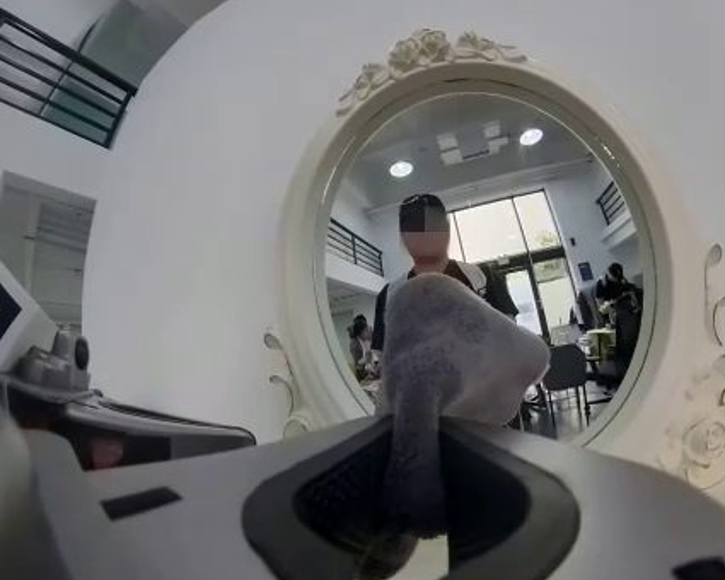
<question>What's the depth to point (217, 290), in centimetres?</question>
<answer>About 50.9cm.</answer>
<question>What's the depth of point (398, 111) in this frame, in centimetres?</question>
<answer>It's roughly 37.2cm from the lens.</answer>
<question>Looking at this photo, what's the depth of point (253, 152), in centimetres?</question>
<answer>The camera is 49.5cm from point (253, 152).</answer>
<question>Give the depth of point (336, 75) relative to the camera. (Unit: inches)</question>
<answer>About 16.1in from the camera.</answer>
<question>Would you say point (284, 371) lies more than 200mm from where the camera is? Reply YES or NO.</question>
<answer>YES</answer>
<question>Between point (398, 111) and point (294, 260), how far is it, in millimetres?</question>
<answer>Somewhere around 288mm.</answer>
